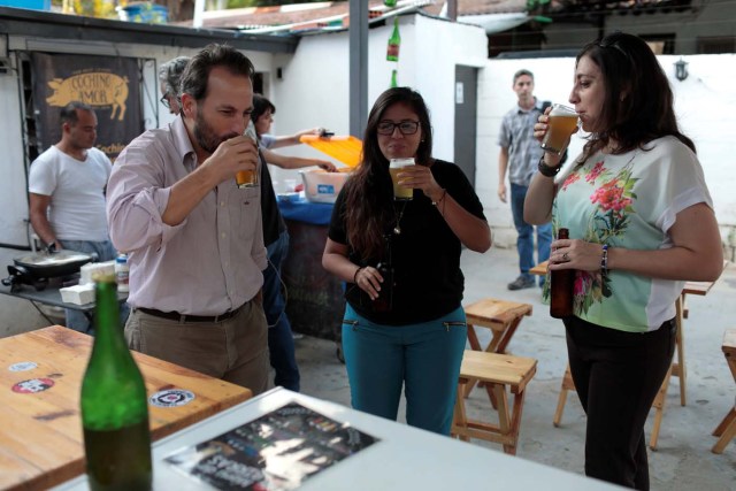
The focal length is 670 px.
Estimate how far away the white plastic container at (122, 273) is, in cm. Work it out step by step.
Edges: (120, 254), (125, 292)
Physical size: about 20.4 cm
Apparent size = sqrt((125 - 120)^2 + (292 - 254)^2) = 38 px
Depth = focal length * physical size / apparent size = 670 * 20.4 / 38 = 359.7 cm
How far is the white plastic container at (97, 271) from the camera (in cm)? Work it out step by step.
Edges: (79, 275), (115, 269)
Physical size: about 19.1 cm
Apparent size = sqrt((115 - 79)^2 + (275 - 269)^2) = 36 px
Depth = focal length * physical size / apparent size = 670 * 19.1 / 36 = 355.5 cm
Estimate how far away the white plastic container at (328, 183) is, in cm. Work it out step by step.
Edges: (301, 175), (349, 175)
Physical size: about 33.1 cm
Apparent size = 349 - 301 = 48 px
Depth = focal length * physical size / apparent size = 670 * 33.1 / 48 = 462.0 cm
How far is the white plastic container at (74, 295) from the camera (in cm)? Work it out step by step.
Edges: (61, 297), (94, 293)
Physical size: about 17.1 cm
Apparent size = sqrt((94 - 61)^2 + (297 - 293)^2) = 33 px
Depth = focal length * physical size / apparent size = 670 * 17.1 / 33 = 347.2 cm
